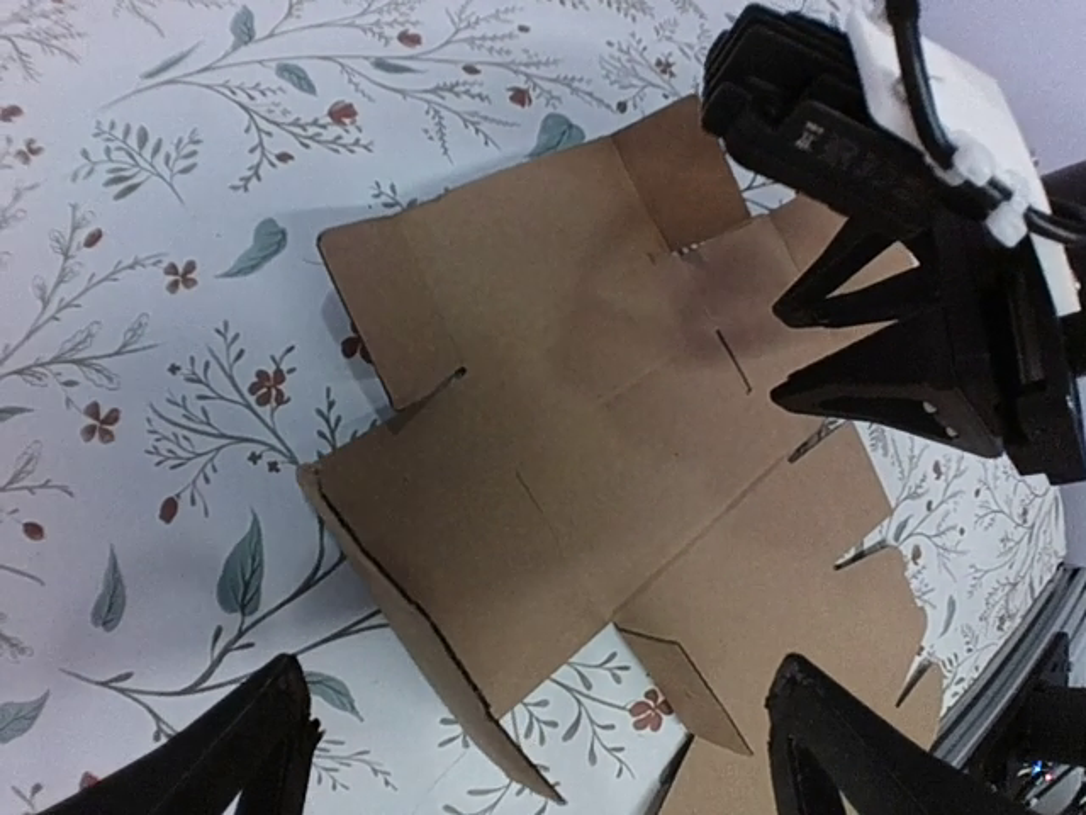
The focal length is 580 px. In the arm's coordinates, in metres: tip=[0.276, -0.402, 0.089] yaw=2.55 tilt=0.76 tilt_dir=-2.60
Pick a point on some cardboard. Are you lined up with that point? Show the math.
Cardboard: pixel (579, 471)
Spot straight below the gripper: (437, 626)
Error right in the picture ≈ 0.050 m
Error up in the picture ≈ 0.053 m
Picture right, in the arm's axes = (cos(yaw), sin(yaw)) = (cos(2.55), sin(2.55)) = (-0.830, 0.558)
Picture up, in the arm's axes = (-sin(yaw), cos(yaw)) = (-0.558, -0.830)
Move = error right × picture right + error up × picture up = 0.050 × (-0.830, 0.558) + 0.053 × (-0.558, -0.830) = (-0.071, -0.016) m
Goal = tip + move = (0.276, -0.402) + (-0.071, -0.016) = (0.205, -0.418) m
Length of the move = √((-0.071)² + (-0.016)²) = 0.073 m
Lined up (within 0.02 m)? 0.073 ≥ 0.02, so no
